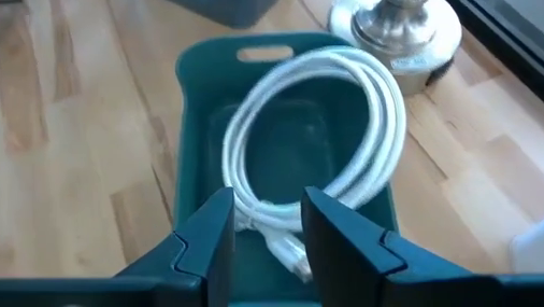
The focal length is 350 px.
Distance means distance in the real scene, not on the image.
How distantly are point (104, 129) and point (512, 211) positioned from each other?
1.208 ft

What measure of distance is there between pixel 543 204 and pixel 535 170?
3.0 centimetres

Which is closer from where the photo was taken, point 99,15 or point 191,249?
point 191,249

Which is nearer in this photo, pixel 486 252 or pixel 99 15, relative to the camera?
pixel 486 252

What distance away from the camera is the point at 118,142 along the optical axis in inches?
12.92

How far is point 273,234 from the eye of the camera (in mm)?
232

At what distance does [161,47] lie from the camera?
1.263 feet

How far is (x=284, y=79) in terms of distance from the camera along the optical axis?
28.5 cm

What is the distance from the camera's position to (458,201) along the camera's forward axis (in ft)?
0.992

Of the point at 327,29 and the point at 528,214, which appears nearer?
the point at 528,214

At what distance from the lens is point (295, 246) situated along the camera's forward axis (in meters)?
0.222

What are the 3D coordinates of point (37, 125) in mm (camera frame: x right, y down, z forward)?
(-241, -29, 337)

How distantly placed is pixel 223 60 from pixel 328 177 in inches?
5.26

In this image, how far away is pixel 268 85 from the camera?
0.953 feet

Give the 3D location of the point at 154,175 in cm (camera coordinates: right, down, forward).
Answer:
(-10.8, 2.0, 31.2)

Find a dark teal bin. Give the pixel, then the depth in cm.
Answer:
(187,170), 26.7 cm

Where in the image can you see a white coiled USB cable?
[318, 116]

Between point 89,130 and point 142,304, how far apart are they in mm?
346

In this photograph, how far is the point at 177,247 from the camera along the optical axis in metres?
0.067
